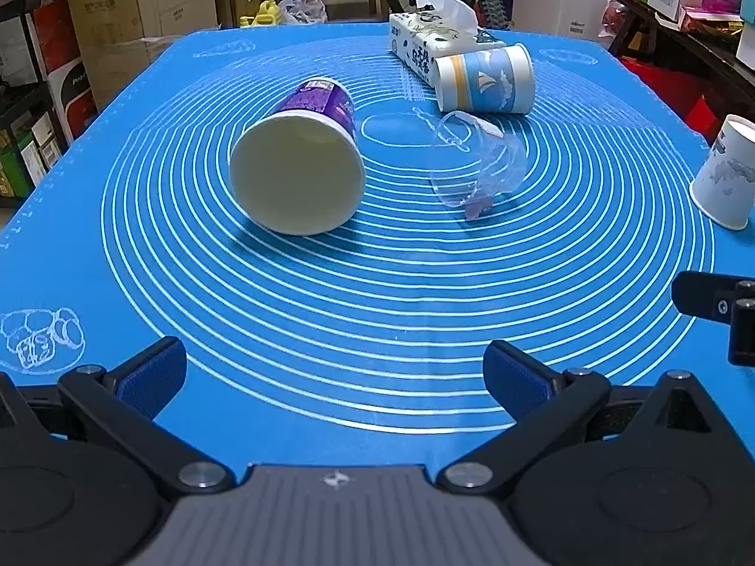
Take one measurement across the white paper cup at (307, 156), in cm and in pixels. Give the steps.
True size ≈ 7.7 cm
Edge pixels: (230, 171), (357, 148)
Size in the image = √((357 − 230)² + (171 − 148)²) = 129 px
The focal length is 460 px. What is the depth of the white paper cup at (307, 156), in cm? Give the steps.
Distance = focal length × true size / size in the image = 460 × 7.7 / 129 = 27.5 cm
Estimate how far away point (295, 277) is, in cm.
26.5
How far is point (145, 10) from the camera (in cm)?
93.7
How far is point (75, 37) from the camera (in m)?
1.02
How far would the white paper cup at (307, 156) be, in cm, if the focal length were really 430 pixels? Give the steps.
Distance = focal length × true size / size in the image = 430 × 7.7 / 129 = 25.7 cm
